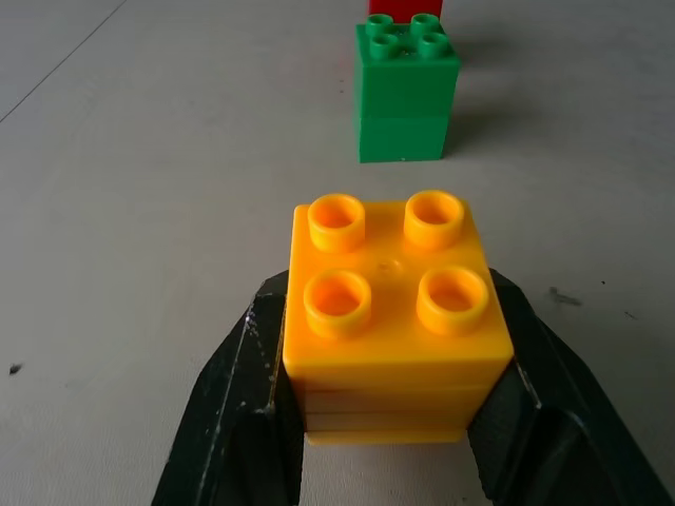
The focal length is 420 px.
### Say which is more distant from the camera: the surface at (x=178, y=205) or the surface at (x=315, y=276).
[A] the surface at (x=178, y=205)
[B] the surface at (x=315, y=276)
[A] the surface at (x=178, y=205)

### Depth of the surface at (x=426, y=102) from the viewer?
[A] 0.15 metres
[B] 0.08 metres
[A] 0.15 metres

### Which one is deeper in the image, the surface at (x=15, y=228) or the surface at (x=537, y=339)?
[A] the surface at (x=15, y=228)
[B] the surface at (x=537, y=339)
[A] the surface at (x=15, y=228)

